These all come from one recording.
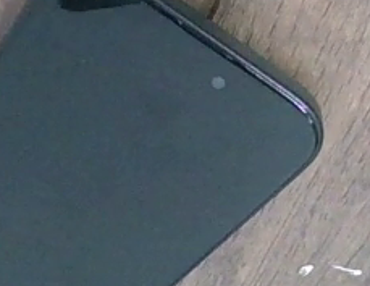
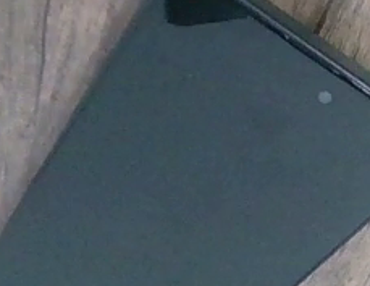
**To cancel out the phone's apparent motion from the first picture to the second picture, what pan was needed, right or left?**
Right.

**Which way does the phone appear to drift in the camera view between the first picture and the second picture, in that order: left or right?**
Right.

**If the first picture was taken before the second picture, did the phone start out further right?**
No.

